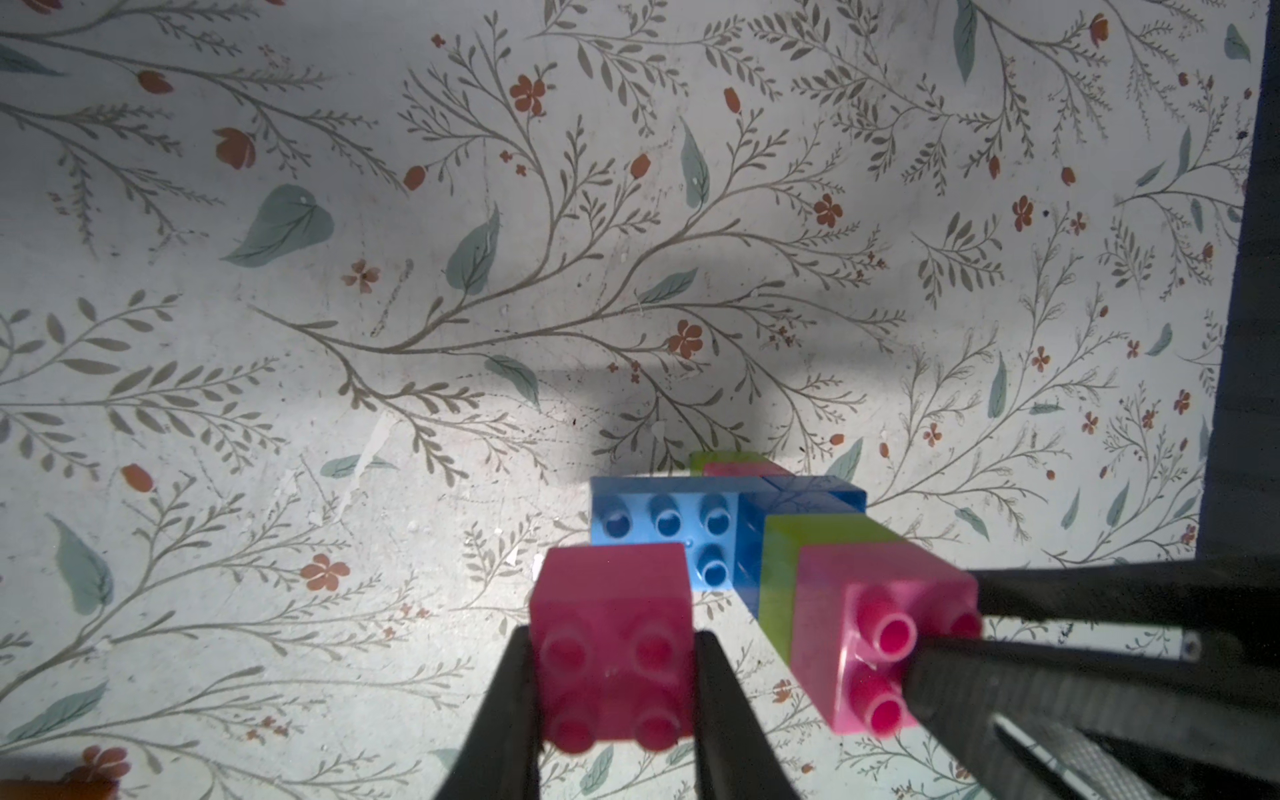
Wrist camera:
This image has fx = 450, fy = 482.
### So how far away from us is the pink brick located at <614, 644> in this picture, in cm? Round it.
8 cm.

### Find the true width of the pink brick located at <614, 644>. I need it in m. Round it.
It's about 0.03 m across.

